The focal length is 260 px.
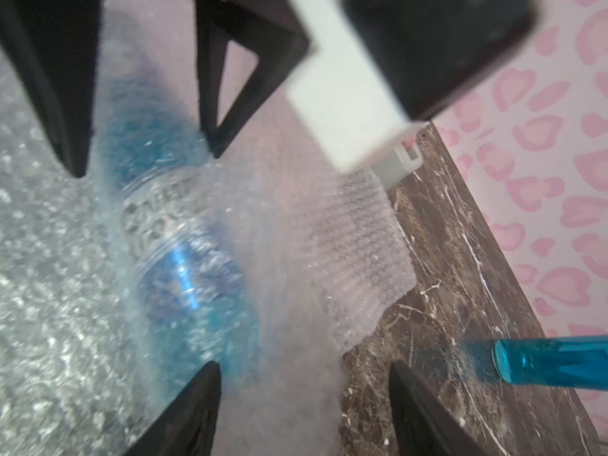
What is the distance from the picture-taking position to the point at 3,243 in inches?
4.96

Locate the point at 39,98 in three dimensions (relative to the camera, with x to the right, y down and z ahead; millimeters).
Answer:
(-77, -35, 75)

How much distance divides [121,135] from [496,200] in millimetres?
615

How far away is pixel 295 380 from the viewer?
0.19 metres

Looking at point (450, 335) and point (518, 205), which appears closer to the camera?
point (450, 335)

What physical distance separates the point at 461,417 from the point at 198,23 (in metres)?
0.40

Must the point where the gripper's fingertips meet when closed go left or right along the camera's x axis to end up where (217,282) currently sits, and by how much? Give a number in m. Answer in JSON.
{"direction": "left", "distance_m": 0.041}

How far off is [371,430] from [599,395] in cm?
59.1

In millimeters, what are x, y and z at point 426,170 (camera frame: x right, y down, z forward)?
(203, -89, 425)

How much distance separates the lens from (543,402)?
0.39 m

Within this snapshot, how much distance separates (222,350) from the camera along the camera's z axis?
114mm

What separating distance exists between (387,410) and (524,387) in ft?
0.97

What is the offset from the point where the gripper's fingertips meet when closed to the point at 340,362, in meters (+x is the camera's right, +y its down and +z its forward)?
(0.030, 0.055, 0.119)

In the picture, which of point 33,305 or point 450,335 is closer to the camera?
point 33,305

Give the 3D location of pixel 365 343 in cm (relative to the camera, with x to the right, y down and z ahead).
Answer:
(5.7, 9.9, 23.5)

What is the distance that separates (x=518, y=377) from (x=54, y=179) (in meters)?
0.50

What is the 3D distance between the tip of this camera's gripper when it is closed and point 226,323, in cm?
4.4

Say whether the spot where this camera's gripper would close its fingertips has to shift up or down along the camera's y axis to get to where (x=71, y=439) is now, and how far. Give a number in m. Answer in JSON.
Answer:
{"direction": "down", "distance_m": 0.041}

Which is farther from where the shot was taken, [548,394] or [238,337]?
[548,394]

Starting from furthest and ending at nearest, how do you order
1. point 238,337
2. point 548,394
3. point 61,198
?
1. point 548,394
2. point 61,198
3. point 238,337

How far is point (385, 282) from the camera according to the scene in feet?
0.89

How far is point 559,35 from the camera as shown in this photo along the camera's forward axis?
15.79 inches

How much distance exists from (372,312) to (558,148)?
45.6cm

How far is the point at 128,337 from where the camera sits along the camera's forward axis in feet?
0.46

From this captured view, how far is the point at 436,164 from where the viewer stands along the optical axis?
0.46m

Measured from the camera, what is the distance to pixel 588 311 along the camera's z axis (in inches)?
18.12

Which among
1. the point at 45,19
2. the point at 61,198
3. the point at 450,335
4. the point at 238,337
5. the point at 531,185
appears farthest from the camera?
the point at 531,185
